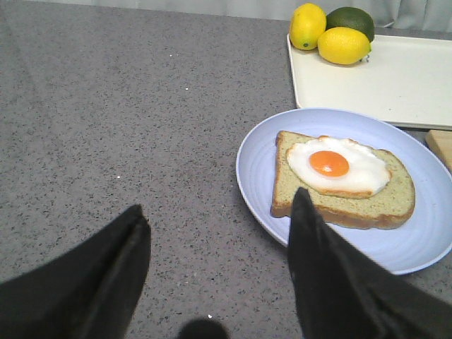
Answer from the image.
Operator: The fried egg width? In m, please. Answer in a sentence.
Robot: From the image, the width of the fried egg is estimated at 0.103 meters.
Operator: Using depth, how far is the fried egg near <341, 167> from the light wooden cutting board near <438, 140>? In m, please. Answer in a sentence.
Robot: distance from the fried egg near <341, 167> to the light wooden cutting board near <438, 140> is roughly 0.163 meters
